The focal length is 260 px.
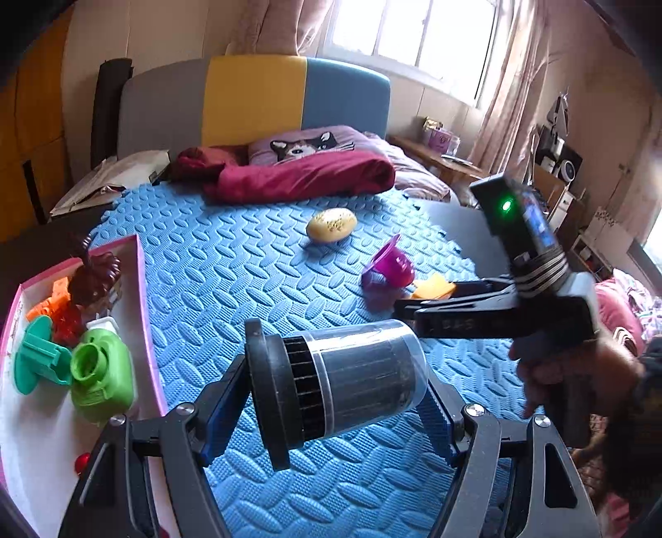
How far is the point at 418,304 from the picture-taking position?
0.692 ft

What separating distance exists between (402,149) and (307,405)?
1340 millimetres

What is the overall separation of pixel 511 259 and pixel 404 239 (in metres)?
0.228

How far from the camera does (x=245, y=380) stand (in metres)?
0.098

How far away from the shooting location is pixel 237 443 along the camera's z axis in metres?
0.130

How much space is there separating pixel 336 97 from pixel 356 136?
11.02 inches

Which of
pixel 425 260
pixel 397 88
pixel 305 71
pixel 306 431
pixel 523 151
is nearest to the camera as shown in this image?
pixel 306 431

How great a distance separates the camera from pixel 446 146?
1151 mm

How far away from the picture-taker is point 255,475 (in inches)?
4.61

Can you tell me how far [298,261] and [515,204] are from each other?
20.9 centimetres

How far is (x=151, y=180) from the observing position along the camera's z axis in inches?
20.00

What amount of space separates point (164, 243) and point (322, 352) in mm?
262

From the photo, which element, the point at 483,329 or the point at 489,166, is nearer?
the point at 483,329

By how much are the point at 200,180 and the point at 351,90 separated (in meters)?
0.795

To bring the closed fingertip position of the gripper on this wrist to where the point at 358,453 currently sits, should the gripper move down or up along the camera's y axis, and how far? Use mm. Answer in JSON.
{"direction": "down", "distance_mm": 72}

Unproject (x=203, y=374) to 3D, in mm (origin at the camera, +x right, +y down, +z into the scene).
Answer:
(-89, 61, 158)

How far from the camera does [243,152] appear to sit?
0.762 m

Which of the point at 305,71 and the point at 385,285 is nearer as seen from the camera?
the point at 385,285

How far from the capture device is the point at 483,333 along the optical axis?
136 millimetres

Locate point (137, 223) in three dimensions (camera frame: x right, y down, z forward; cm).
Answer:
(-26.5, -9.0, 27.1)

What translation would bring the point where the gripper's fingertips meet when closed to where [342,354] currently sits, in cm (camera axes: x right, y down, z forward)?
(0.5, -1.1, -4.0)

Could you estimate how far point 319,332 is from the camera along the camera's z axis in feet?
0.330

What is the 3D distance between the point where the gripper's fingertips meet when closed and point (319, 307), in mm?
96

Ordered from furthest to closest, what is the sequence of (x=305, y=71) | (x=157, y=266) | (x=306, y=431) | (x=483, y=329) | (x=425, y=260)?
(x=305, y=71)
(x=425, y=260)
(x=157, y=266)
(x=483, y=329)
(x=306, y=431)

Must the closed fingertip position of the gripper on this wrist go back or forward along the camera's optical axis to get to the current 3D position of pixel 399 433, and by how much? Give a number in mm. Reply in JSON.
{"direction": "forward", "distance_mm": 22}

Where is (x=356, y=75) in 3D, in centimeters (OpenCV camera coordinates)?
(11.0, -85.1, 74.6)

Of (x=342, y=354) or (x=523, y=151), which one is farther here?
(x=523, y=151)
